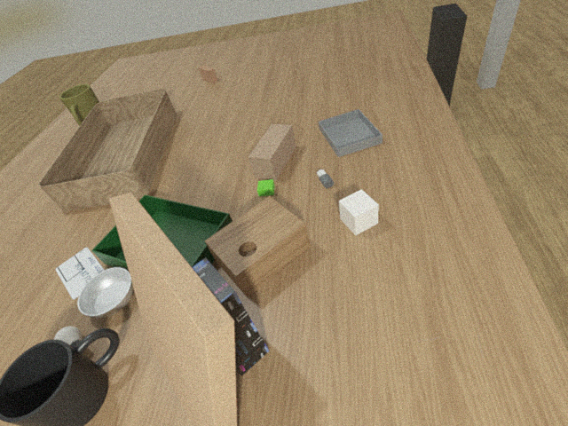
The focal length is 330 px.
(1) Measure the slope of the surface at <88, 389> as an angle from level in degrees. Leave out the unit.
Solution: 87
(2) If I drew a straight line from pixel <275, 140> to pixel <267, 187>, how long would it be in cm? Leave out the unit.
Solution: 8.9
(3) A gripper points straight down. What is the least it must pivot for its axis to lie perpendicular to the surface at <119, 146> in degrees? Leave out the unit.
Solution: 0
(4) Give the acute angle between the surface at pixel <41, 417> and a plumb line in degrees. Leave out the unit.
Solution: 1
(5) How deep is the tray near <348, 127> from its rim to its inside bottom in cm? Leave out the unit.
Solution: 1.5
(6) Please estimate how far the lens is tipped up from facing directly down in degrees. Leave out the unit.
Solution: 45
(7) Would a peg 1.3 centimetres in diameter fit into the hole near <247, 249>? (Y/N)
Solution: Y
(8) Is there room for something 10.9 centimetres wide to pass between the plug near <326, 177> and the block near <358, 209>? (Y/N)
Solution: N
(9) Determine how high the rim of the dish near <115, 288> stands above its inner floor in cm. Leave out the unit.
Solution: 2.1
